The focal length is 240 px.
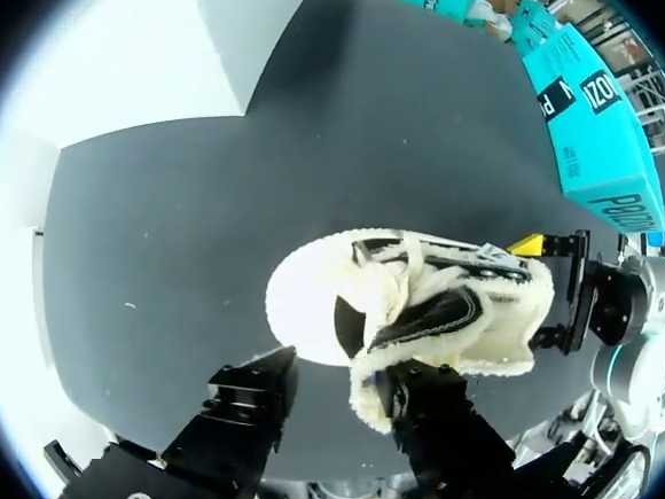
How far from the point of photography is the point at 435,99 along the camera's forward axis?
0.682 ft

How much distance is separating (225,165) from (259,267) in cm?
9.3

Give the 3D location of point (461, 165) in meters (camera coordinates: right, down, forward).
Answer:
(0.127, -0.085, 0.207)

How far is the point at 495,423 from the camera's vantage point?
0.207 metres

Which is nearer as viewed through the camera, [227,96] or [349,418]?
[227,96]

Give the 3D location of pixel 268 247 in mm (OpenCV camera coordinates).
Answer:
(-50, -2, 186)

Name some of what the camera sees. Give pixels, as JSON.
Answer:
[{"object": "fleecy tongue", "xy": [429, 316]}, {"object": "laces", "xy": [414, 258]}]

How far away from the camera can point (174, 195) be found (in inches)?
7.03

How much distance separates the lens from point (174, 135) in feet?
0.589

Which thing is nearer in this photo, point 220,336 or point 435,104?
point 220,336

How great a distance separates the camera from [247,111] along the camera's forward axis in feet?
0.616

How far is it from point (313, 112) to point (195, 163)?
0.114 metres

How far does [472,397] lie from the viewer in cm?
20.2

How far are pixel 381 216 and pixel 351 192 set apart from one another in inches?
1.24

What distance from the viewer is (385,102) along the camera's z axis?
0.202 meters

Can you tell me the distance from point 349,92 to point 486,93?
19.1 centimetres

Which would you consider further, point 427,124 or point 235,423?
point 427,124

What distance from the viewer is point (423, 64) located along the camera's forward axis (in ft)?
0.688
